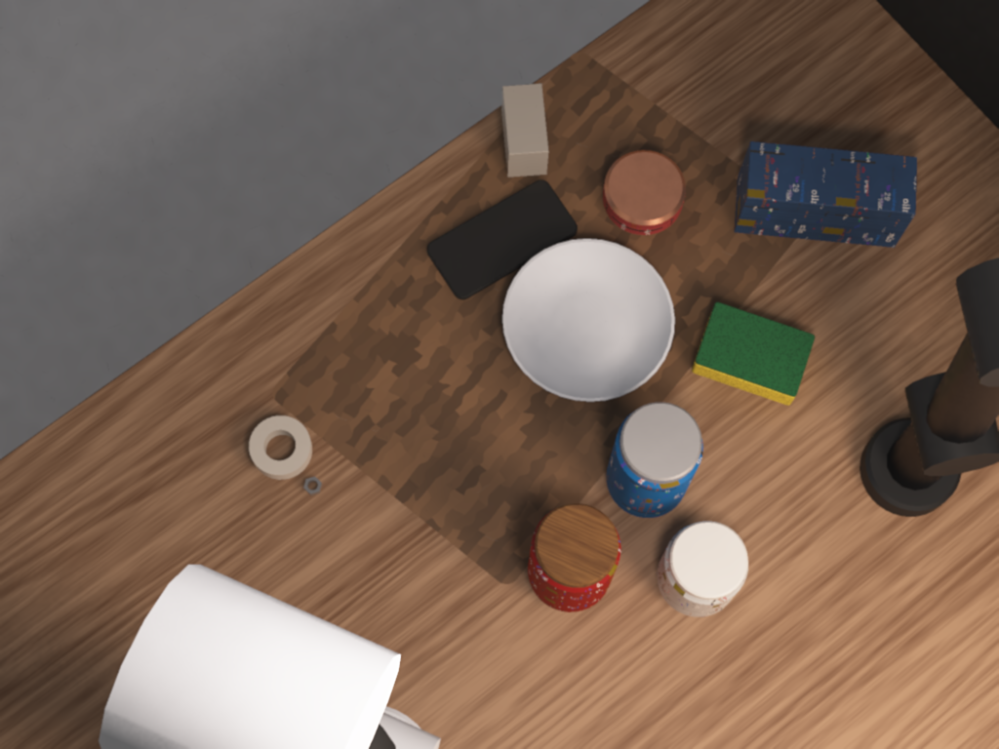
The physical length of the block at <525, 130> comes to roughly 0.09 m.
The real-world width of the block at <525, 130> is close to 0.04 m.
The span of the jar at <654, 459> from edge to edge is 0.08 m.
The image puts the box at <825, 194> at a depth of 1.70 m.
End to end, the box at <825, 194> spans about 0.18 m.
